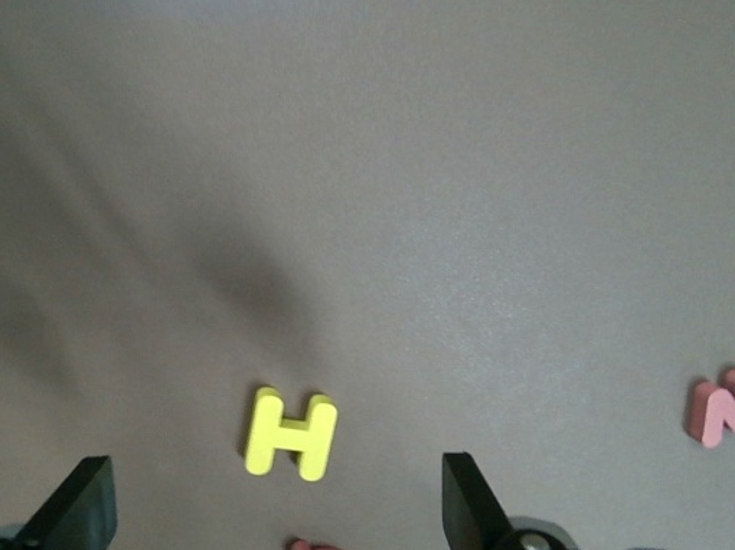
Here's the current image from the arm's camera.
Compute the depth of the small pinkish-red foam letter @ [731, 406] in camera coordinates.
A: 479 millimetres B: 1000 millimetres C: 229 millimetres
C: 229 millimetres
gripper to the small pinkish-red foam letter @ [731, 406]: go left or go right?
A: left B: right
B: right
